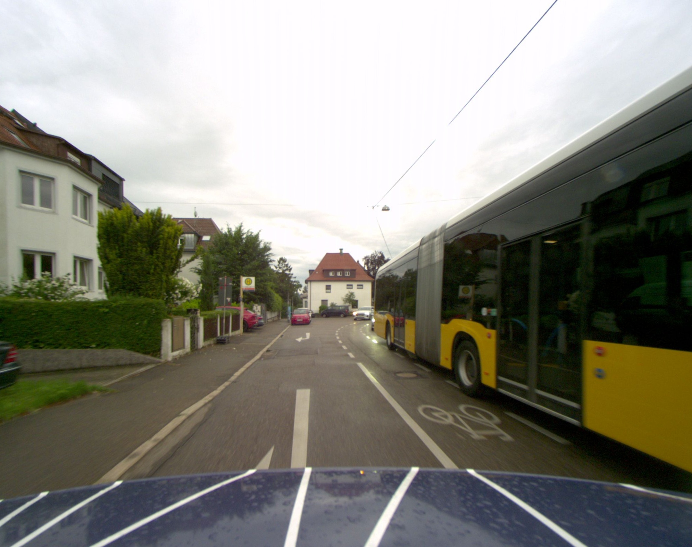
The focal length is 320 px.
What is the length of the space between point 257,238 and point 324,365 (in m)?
24.4

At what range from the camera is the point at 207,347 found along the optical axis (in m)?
12.0

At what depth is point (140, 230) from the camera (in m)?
8.69

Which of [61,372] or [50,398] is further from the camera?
[61,372]

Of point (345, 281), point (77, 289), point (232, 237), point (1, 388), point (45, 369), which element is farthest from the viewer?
point (345, 281)

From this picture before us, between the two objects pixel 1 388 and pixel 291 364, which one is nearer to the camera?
pixel 1 388

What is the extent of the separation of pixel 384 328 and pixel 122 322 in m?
8.72

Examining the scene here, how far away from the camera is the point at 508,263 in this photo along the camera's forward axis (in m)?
5.96

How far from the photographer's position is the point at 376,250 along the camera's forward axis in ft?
218

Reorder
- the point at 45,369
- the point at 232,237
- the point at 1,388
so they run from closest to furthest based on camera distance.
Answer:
1. the point at 1,388
2. the point at 45,369
3. the point at 232,237

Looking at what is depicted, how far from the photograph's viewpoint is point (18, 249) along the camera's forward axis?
35.4 ft

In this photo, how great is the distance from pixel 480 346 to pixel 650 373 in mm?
2400

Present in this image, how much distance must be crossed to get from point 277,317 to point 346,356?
30638 mm

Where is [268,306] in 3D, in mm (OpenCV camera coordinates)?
(-8181, 3425, 32146)

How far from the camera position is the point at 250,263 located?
29.5 metres

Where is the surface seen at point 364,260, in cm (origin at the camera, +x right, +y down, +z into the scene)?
(350, -255, 6659)

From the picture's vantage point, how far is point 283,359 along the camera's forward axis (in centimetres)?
1024

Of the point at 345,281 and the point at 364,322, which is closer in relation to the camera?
the point at 364,322

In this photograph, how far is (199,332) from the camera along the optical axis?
11242mm

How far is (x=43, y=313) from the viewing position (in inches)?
309

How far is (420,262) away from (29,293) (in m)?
13.8

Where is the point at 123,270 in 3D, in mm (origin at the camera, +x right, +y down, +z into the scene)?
(-6487, -130, 8566)

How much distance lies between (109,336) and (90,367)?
3.26ft
